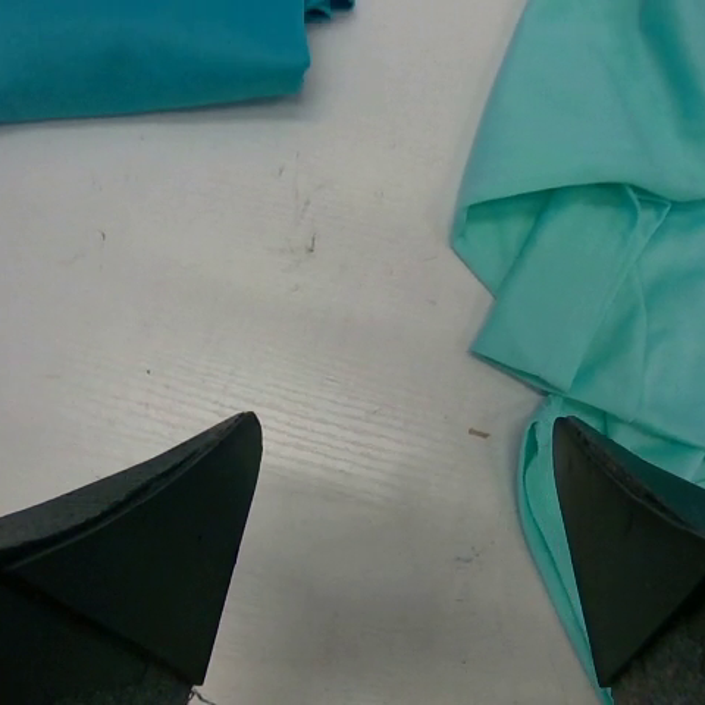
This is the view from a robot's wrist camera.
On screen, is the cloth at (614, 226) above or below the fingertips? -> The cloth at (614, 226) appears above the fingertips in the camera image.
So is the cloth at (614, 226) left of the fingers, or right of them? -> Pretty sure it's right.
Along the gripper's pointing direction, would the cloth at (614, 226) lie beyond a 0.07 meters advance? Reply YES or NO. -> YES
